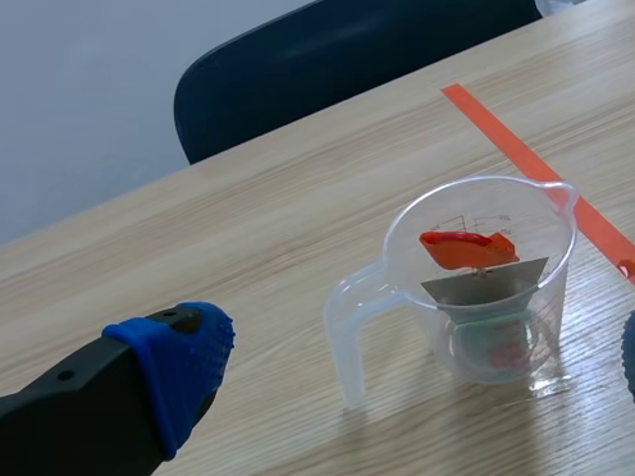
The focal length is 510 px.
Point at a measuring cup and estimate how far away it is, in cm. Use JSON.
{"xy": [496, 342], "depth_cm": 24.1}
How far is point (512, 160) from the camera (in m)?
0.412
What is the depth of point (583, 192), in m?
0.368
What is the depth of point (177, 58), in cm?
88.1
